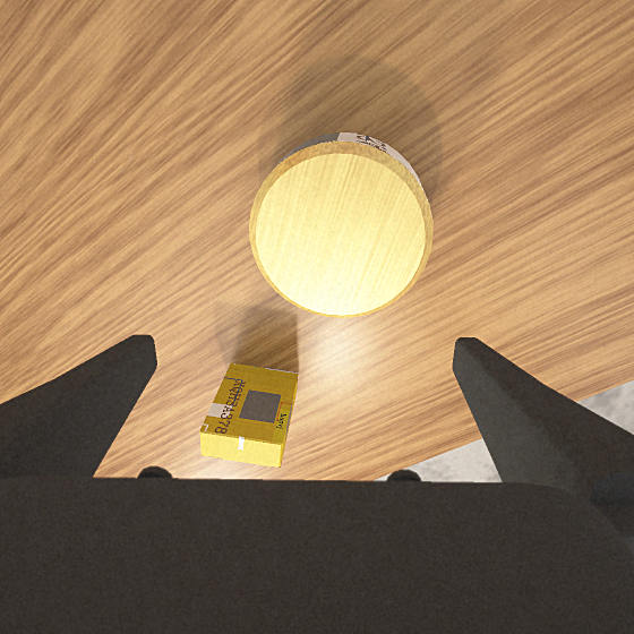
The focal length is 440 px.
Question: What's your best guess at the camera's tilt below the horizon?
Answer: 59 degrees

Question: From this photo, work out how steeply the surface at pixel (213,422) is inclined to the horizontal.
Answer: 90 degrees

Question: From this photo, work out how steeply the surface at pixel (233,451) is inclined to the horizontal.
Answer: 0 degrees

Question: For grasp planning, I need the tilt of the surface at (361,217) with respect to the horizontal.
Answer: 0 degrees

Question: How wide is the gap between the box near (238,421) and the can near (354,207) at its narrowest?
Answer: 0.06 m

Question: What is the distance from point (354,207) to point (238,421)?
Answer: 0.13 m

